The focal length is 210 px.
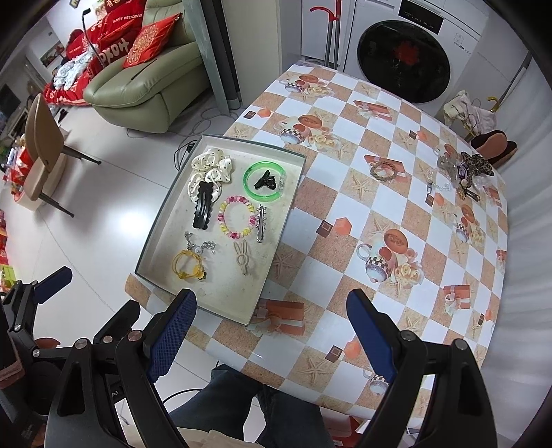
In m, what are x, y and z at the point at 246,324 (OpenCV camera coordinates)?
(-0.034, 0.125, 0.280)

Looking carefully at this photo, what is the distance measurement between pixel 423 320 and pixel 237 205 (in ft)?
1.305

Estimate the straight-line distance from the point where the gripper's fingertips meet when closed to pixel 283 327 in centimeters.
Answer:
20.8

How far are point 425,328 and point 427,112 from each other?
116.3 centimetres

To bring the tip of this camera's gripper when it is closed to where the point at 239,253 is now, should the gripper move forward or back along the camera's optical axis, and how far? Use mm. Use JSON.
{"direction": "forward", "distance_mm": 203}

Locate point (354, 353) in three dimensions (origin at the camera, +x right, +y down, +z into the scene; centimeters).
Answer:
(13.5, 19.1, 28.6)

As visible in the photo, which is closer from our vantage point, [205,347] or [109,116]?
[205,347]

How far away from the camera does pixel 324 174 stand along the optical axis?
1.227ft

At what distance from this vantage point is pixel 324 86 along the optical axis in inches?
17.34

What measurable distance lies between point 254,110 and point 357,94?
0.275m

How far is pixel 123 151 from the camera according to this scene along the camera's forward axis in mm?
1149

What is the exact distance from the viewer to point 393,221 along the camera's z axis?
0.342 metres

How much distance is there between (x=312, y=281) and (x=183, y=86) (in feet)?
3.609

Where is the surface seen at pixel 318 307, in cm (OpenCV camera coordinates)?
(7.5, 11.2, 31.2)

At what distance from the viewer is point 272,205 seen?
0.358m

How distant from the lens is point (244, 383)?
421 mm

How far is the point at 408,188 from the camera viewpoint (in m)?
0.358

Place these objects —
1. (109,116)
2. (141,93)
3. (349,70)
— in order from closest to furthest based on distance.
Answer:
1. (141,93)
2. (349,70)
3. (109,116)

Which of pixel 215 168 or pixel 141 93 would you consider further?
pixel 141 93

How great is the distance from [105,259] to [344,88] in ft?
4.474

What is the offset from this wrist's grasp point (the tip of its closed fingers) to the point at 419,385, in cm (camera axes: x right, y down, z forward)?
(5.0, 1.5, -8.4)

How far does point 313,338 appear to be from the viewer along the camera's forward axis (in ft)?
0.982

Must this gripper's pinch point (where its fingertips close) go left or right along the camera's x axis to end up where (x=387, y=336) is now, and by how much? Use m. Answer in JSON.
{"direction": "right", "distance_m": 0.048}

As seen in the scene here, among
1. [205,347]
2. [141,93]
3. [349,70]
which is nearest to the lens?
[205,347]

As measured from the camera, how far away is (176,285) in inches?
12.84

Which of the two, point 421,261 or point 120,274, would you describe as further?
point 120,274

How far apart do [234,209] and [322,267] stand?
174 mm
